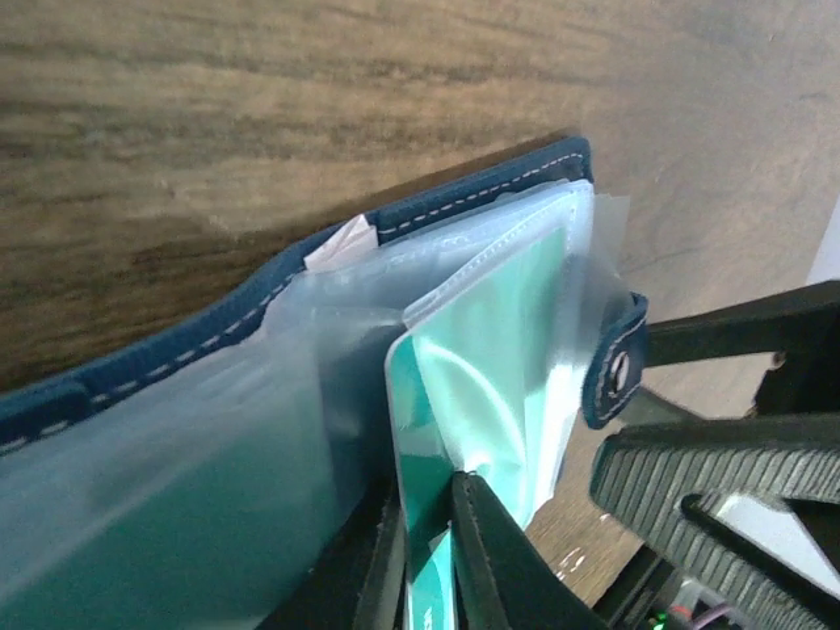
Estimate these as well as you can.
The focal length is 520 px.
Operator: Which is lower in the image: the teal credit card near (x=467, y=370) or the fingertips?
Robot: the fingertips
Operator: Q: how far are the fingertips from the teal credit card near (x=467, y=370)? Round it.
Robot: approximately 3 centimetres
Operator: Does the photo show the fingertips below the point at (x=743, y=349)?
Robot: yes
